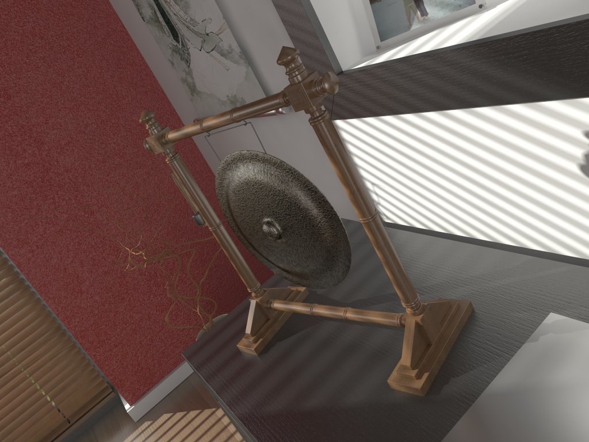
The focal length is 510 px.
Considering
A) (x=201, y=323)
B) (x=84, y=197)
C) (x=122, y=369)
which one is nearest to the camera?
(x=84, y=197)

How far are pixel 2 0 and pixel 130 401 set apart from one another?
1593 mm

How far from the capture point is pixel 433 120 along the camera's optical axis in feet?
3.05

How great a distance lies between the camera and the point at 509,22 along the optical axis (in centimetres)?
74

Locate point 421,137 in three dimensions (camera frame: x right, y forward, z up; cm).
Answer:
(25, 99, 16)

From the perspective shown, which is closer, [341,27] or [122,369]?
[341,27]

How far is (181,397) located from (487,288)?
1632mm

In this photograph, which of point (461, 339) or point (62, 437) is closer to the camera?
point (461, 339)

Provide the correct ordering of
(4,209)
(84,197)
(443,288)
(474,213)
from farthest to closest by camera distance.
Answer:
(84,197) → (4,209) → (474,213) → (443,288)

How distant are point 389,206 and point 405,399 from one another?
1.91 feet

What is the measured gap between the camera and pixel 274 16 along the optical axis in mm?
1121

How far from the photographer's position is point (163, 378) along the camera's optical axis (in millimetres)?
2199

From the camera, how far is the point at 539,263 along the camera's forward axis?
831mm

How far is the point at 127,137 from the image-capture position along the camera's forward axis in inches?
79.2

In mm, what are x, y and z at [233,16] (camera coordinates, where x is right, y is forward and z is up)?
(-152, 1263, 506)

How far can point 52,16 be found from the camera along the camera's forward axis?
72.2 inches

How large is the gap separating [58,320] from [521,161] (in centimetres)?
198

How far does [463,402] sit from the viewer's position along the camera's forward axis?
2.26ft

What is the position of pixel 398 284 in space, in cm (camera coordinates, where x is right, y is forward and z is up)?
(15, 74, -9)

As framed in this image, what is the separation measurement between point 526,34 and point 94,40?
169 cm

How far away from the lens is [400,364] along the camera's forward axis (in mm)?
781

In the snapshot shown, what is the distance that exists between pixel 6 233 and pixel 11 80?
55 centimetres

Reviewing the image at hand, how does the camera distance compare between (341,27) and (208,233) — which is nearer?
(341,27)
